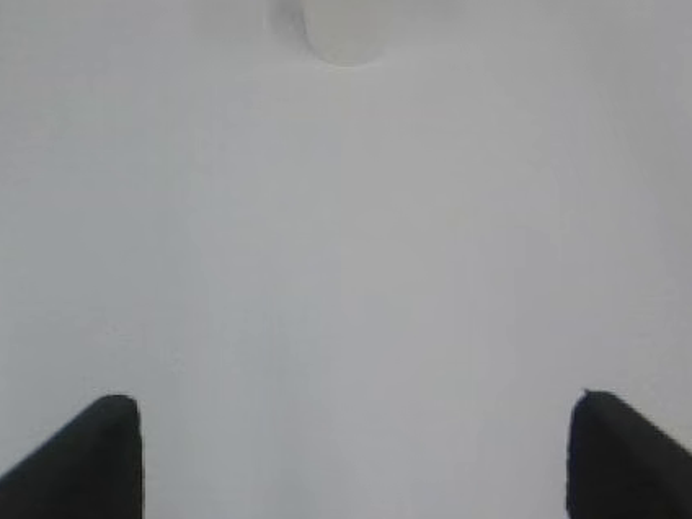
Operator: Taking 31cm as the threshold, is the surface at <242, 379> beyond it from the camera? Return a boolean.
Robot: true
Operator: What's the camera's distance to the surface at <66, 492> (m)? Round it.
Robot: 0.09m
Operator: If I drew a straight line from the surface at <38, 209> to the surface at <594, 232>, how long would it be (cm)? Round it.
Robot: 32cm
